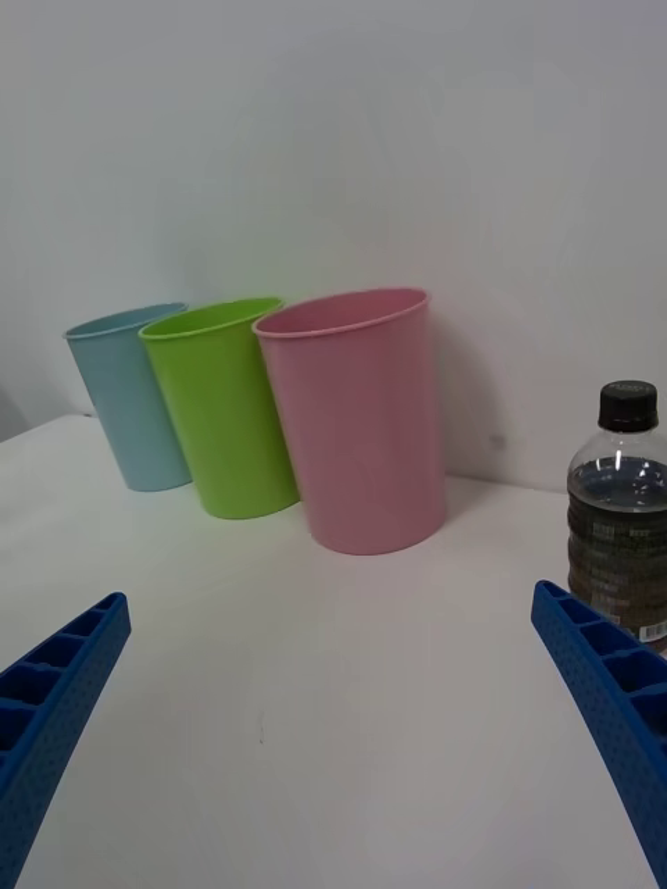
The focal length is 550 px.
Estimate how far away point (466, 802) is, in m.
0.298
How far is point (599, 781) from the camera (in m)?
0.295
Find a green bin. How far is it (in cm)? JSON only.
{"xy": [214, 384], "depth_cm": 55.0}
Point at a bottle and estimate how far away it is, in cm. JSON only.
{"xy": [617, 517], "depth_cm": 32.0}
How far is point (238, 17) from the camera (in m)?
0.547
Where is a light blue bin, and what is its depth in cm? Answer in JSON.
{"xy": [117, 371], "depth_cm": 66.8}
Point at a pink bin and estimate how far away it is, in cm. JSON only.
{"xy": [355, 399], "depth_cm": 44.8}
